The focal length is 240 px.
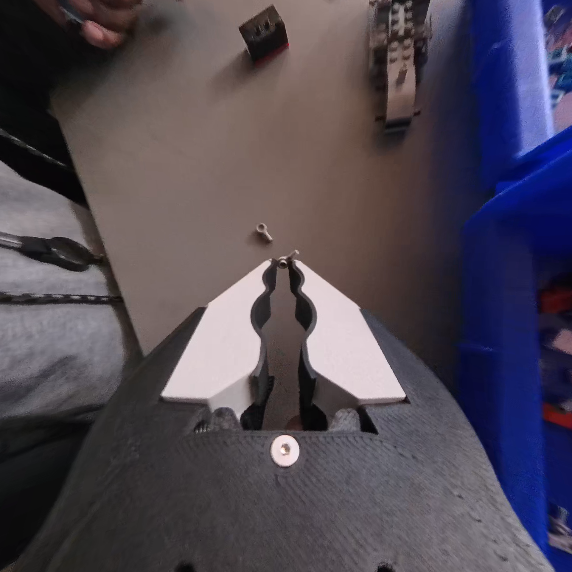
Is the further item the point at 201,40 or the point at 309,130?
the point at 201,40

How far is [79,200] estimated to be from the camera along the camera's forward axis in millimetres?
238

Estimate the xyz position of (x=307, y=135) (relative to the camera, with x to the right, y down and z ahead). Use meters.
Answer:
(0.017, -0.115, 0.184)

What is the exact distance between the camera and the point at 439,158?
0.160 m

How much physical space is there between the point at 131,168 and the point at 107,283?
107 millimetres

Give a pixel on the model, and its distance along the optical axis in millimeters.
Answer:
(397, 62), 158 millimeters

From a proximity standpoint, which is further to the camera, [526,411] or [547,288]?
[547,288]

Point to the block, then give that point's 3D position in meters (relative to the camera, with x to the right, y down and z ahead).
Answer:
(264, 32), at (-0.017, -0.198, 0.187)

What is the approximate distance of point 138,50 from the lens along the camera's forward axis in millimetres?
236

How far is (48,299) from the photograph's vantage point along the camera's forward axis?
0.156 metres

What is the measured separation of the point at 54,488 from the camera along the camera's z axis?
0.428ft

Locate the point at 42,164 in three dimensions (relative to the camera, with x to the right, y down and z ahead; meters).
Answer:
(-0.222, -0.111, 0.219)

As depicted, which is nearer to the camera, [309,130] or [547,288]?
[547,288]

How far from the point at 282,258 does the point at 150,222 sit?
0.133 metres

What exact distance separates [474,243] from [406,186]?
6.9cm

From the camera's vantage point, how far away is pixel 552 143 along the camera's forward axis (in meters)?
0.086

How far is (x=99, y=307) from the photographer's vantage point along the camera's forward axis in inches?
7.31

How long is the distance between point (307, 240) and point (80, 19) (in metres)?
0.292

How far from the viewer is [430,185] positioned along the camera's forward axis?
0.159m
